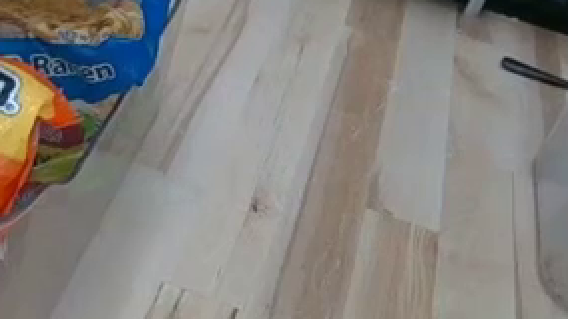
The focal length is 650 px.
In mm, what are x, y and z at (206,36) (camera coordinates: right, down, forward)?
(-57, -86, 469)

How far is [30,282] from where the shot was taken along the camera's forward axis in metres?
0.281

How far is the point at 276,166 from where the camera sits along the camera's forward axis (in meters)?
0.385

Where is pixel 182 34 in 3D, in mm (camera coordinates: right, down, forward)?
(-73, -87, 465)

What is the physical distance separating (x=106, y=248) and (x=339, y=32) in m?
0.283

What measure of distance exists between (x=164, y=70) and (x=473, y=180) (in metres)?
0.208

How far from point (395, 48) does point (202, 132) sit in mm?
197

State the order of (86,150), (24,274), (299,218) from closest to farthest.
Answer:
(86,150), (24,274), (299,218)

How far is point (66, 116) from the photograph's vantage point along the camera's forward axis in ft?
0.780

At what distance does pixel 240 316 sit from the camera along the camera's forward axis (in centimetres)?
29.9

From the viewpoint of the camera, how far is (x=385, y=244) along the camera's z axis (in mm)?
360

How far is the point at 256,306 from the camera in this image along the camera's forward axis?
306mm

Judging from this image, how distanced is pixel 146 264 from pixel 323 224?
4.08 inches

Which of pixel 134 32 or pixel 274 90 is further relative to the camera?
pixel 274 90

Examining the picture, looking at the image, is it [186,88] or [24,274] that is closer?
[24,274]

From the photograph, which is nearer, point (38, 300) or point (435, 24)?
point (38, 300)

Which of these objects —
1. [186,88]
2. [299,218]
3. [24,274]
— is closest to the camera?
[24,274]

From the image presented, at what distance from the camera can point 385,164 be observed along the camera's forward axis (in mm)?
413

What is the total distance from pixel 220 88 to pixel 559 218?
0.224m

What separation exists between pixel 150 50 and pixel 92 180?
10.4 cm

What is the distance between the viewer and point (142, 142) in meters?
0.371

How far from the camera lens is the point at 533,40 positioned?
0.586m

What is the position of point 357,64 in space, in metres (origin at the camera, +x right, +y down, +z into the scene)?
(0.051, -0.067, 0.491)
